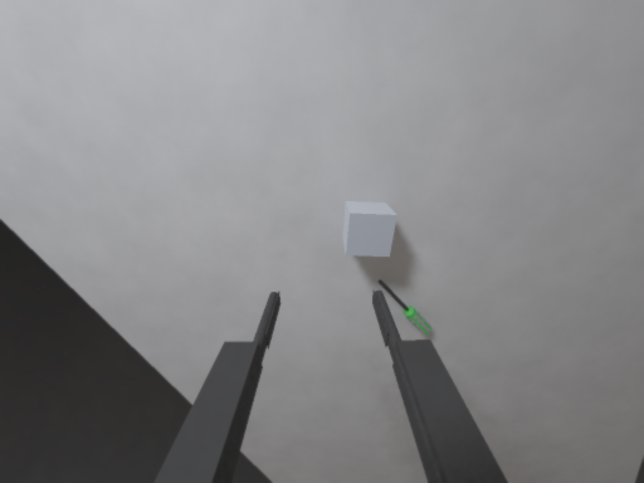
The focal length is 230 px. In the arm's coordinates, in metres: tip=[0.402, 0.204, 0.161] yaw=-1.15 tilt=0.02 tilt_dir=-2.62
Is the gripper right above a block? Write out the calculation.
Block: pixel (369, 229)
Going straight down, the gripper lands at: (325, 230)
Gap right in the image ≈ 0.042 m
Gap up in the image ≈ 0.017 m
Image right, in the arm's axes = (cos(yaw), sin(yaw)) = (cos(-1.15), sin(-1.15)) = (0.408, -0.913)
Image up, in the arm's axes = (-sin(yaw), cos(yaw)) = (0.913, 0.408)
Move = gap right × image right + gap up × image up = 0.042 × (0.408, -0.913) + 0.017 × (0.913, 0.408) = (0.033, -0.031) m
New position = tip + move = (0.402, 0.204) + (0.033, -0.031) = (0.435, 0.173) m
Length of the move = √(0.033² + (-0.031)²) = 0.045 m
Lined up (within 0.02 m)? 0.045 ≥ 0.02, so no
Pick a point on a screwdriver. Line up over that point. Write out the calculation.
Screwdriver: pixel (410, 312)
Going straight down, the gripper lands at: (325, 230)
Gap right in the image ≈ 0.107 m
Gap up in the image ≈ -0.108 m
Image right, in the arm's axes = (cos(yaw), sin(yaw)) = (cos(-1.15), sin(-1.15)) = (0.408, -0.913)
Image up, in the arm's axes = (-sin(yaw), cos(yaw)) = (0.913, 0.408)
Move = gap right × image right + gap up × image up = 0.107 × (0.408, -0.913) + (-0.108) × (0.913, 0.408) = (-0.055, -0.142) m
New position = tip + move = (0.402, 0.204) + (-0.055, -0.142) = (0.347, 0.062) m
Length of the move = √((-0.055)² + (-0.142)²) = 0.152 m
Lined up before the move (within 0.02 m)? 0.152 ≥ 0.02, so no
